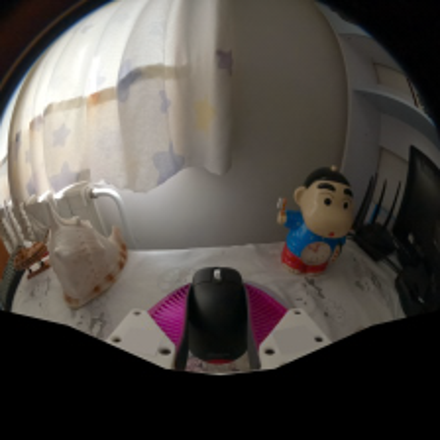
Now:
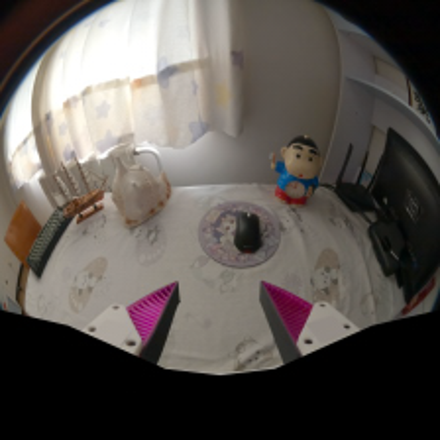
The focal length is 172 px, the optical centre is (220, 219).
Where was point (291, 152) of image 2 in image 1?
[315, 195]
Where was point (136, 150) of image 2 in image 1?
[93, 192]
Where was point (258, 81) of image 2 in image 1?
[251, 97]
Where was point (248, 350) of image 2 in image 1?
out of view
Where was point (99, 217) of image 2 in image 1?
[44, 279]
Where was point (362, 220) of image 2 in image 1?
[388, 271]
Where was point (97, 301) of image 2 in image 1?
out of view
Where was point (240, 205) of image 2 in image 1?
hidden
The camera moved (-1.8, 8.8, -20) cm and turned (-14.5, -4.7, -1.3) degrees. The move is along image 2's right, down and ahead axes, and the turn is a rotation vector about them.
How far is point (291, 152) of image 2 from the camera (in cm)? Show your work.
Match in image 1: (315, 195)
Lens distortion: too large to triangulate
Depth by eye ≈ 42.1 cm
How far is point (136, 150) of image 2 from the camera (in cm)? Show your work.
Match in image 1: (93, 192)
Lens distortion: too large to triangulate
Depth by eye ≈ 65.3 cm
